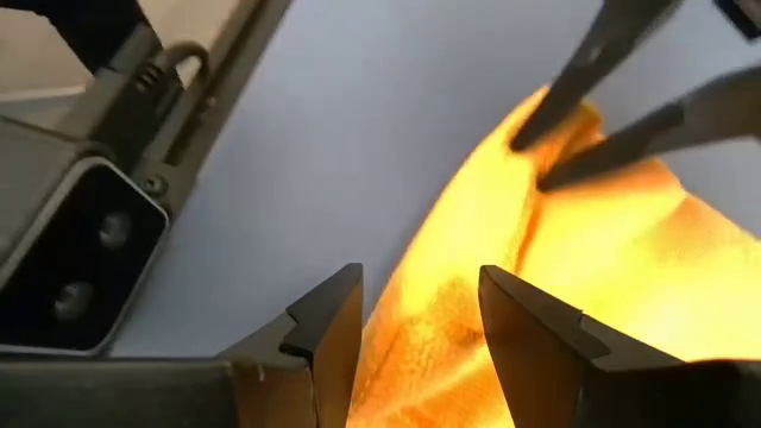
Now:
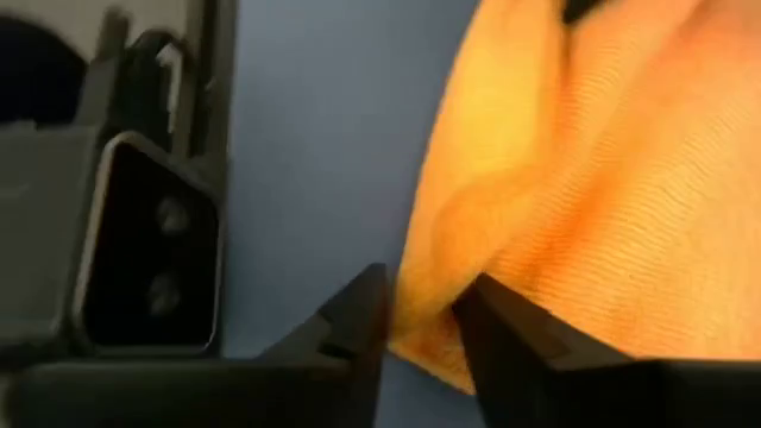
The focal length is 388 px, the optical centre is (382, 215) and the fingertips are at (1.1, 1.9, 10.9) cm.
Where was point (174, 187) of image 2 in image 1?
[128, 201]
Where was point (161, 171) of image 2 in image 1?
[124, 188]
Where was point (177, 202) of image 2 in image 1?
[126, 216]
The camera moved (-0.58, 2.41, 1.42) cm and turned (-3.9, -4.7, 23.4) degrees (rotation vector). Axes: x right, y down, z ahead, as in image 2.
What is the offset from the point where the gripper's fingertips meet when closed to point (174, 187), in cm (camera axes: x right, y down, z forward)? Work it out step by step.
Match in image 1: (128, 201)
Lens distortion: small
With the camera's turn undone = (128, 201) rotated by (3.9, 4.7, -23.4) degrees = (181, 267)
Disparity in y = 267 − 187 = 80 px
Pixels from centre = 267 − 215 = 52 px
Depth = (focal length × move down − pixels from centre × move ahead) ÷ disparity = (388 × 2.41 − 52 × 1.42) ÷ 80 = (935.08 − 73.84) ÷ 80 = 861.24 ÷ 80 = 10.8 cm
Right of the camera = (x − centre x) × depth ÷ focal length = (174 − 382) × 10.8 ÷ 388 = -5.8 cm
Down from the camera = (y − centre y) × depth ÷ focal length = (187 − 215) × 10.8 ÷ 388 = -0.8 cm
From the fingertips = (right, down, depth) − fingertips = (-5.8, -0.8, 10.8) − (1.1, 1.9, 10.9) = (-6.9, -2.7, -0.1) cm
Is that point where the fingertips would close? no
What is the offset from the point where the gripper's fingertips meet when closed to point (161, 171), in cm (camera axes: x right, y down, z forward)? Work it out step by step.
Match in image 1: (124, 188)
Lens distortion: small
With the camera's turn undone = (124, 188) rotated by (3.9, 4.7, -23.4) degrees = (172, 258)
Disparity in y = 258 − 171 = 87 px
Pixels from centre = 258 − 215 = 43 px
Depth = (focal length × move down − pixels from centre × move ahead) ÷ disparity = (388 × 2.41 − 43 × 1.42) ÷ 87 = (935.08 − 61.06) ÷ 87 = 874.02 ÷ 87 = 10.0 cm
Right of the camera = (x − centre x) × depth ÷ focal length = (161 − 382) × 10.0 ÷ 388 = -5.7 cm
Down from the camera = (y − centre y) × depth ÷ focal length = (171 − 215) × 10.0 ÷ 388 = -1.1 cm
From the fingertips = (right, down, depth) − fingertips = (-5.7, -1.1, 10.0) − (1.1, 1.9, 10.9) = (-6.8, -3.0, -0.9) cm
Is that point where the fingertips would close? no
